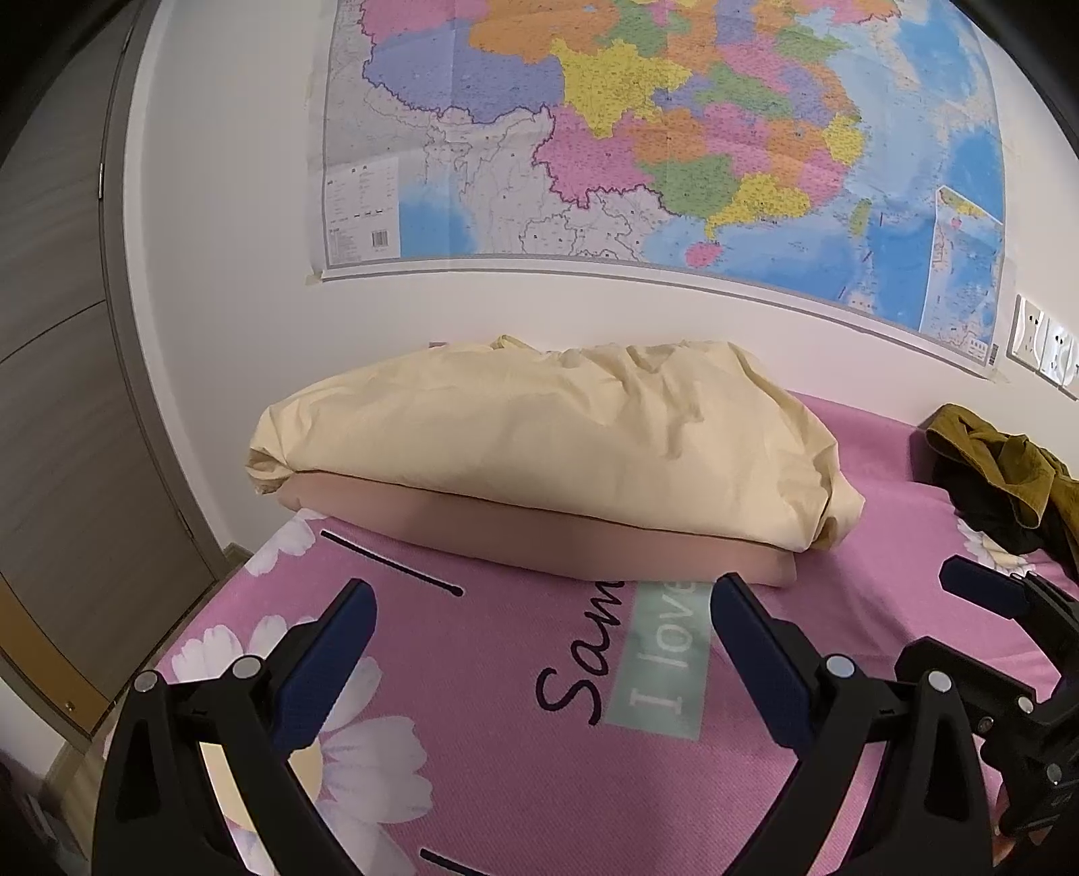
In reality, the tan pillow seen at (574, 539) is 3.6cm wide.
Between the large map seen at (674, 135) and the tan pillow seen at (574, 539), the one closer to the camera is the tan pillow.
Between the large map seen at (674, 135) and the cream pillow seen at (539, 439), the distance is 34.2cm.
Of the two, the cream pillow seen at (539, 439) and the pink bedsheet seen at (539, 741), the one nearest the camera is the pink bedsheet.
A straight line from the pink bedsheet seen at (539, 741) to the tan pillow seen at (574, 539) would be 11.5cm long.
